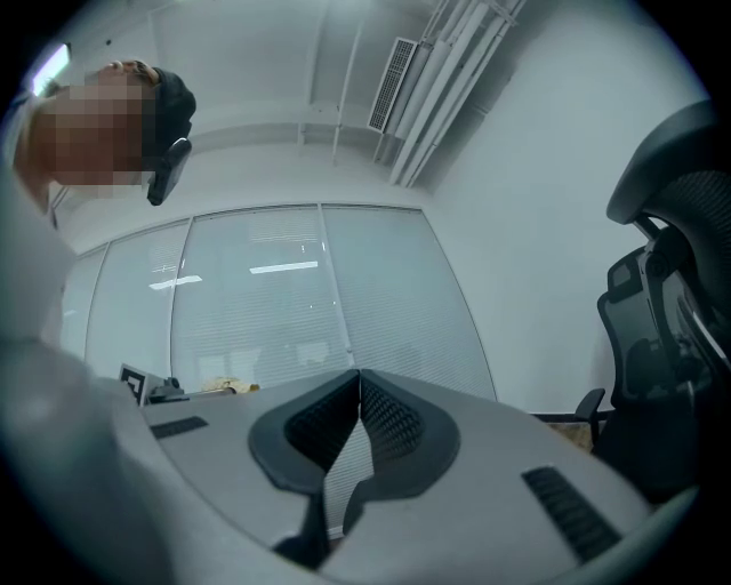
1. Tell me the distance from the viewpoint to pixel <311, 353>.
Looks like 36.3 inches.
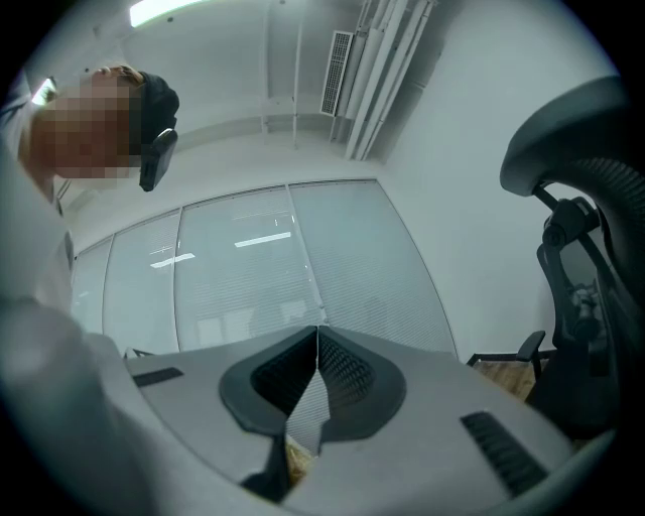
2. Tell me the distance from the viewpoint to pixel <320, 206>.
Looks like 55.2 inches.
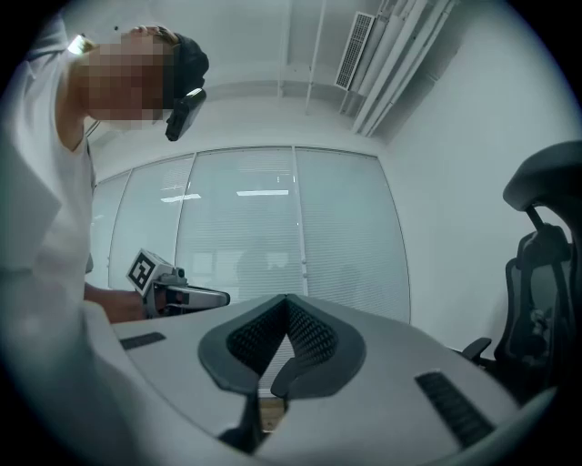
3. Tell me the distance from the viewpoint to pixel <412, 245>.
Looks like 44.0 inches.
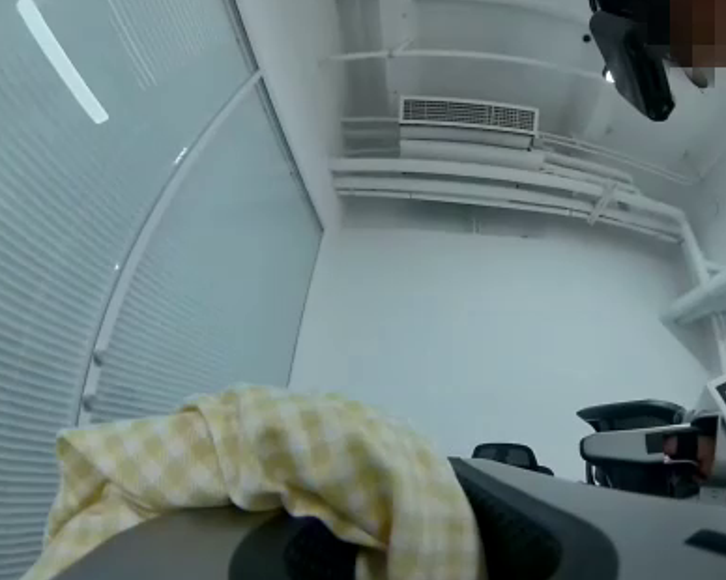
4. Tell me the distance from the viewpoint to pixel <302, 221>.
Looks like 66.1 inches.
